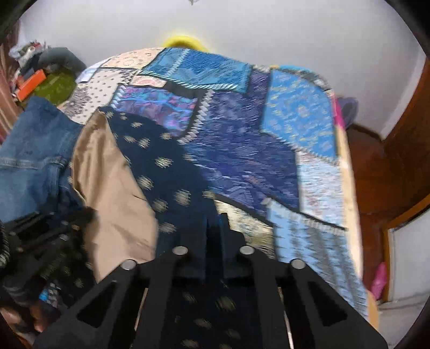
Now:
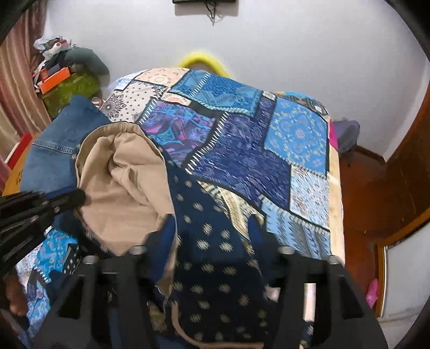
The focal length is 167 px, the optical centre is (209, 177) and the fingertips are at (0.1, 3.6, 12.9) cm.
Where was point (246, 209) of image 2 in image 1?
[248, 225]
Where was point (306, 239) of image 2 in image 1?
[325, 248]
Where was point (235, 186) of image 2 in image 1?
[228, 192]
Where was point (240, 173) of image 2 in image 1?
[235, 170]
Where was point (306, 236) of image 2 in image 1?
[324, 245]
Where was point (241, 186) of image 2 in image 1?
[238, 191]
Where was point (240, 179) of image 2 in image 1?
[237, 179]
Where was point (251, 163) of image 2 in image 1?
[248, 153]
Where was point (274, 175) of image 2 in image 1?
[280, 167]
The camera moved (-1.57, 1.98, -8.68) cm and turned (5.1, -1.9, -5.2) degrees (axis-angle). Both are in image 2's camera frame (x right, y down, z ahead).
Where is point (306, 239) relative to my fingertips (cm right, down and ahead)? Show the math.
Same point in image 1: (325, 248)
Lens distortion: too large to triangulate
Depth by eye ≈ 24.4 cm
Right of the camera ≈ 17.1 cm
Down from the camera ≈ 10.9 cm
Offset = (right, down, depth) - fingertips = (17.1, 10.9, 24.4) - (0.1, 3.6, 12.9) = (17.0, 7.3, 11.5) cm
Between the fingers? no
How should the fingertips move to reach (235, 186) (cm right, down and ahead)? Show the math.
Same point in image 1: (228, 192)
Lens distortion: small
With the camera's turn undone = (228, 192) rotated by (-5.1, 1.9, 5.2) degrees = (232, 209)
Disparity in y = 209 - 186 = 23 px
Pixels from centre = 209 - 177 = 32 px
Depth = (focal length × move down - pixels from centre × move ahead) / disparity = (167 × 1.98 - 32 × (-8.68)) / 23 = (330.66 - (-277.76)) / 23 = 608.42 / 23 = 26.5 cm
Right of the camera = (x - centre x) × depth / focal length = (235 - 209) × 26.5 / 167 = 4.1 cm
Down from the camera = (y - centre y) × depth / focal length = (186 - 177) × 26.5 / 167 = 1.4 cm
Offset = (right, down, depth) - fingertips = (4.1, 1.4, 26.5) - (0.1, 3.6, 12.9) = (4.0, -2.2, 13.6) cm
Between the fingers? no
